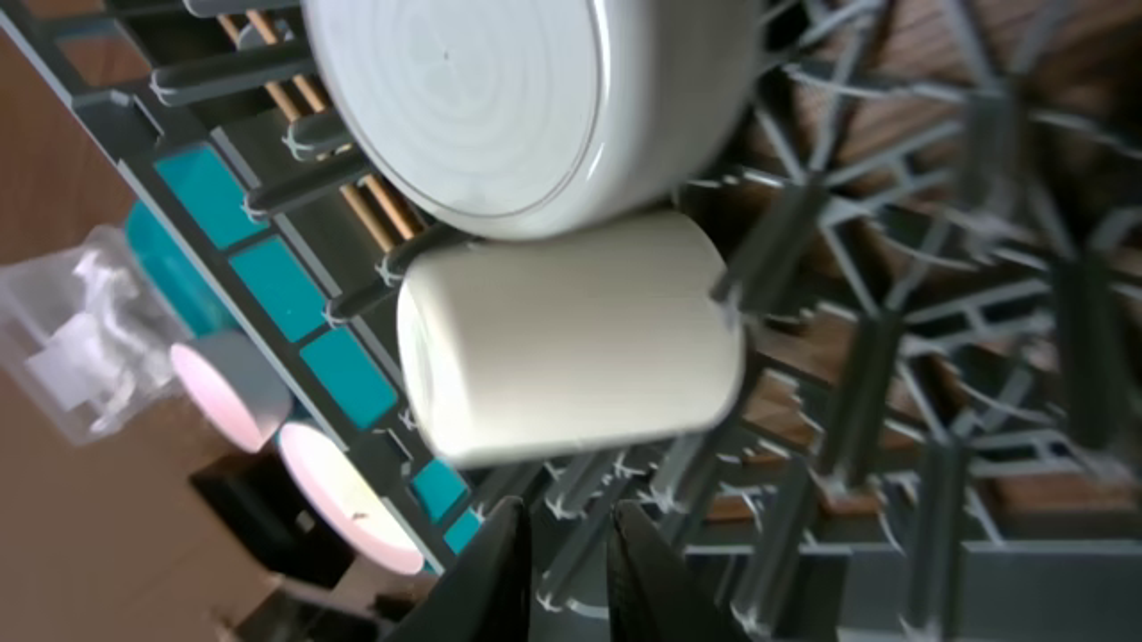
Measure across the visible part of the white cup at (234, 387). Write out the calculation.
Actual size ~ 10.2 cm
Edge pixels: (197, 340), (272, 433)
Size in the image = sqrt((272 - 197)**2 + (433 - 340)**2) = 119 px
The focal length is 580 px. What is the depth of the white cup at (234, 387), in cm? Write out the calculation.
Distance = focal length * actual size / size in the image = 580 * 10.2 / 119 = 49.7 cm
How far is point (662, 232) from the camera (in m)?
0.168
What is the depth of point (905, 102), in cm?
16.2
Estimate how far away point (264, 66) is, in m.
0.237
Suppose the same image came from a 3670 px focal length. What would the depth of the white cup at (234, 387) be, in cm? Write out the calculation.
Distance = focal length * actual size / size in the image = 3670 * 10.2 / 119 = 314.6 cm
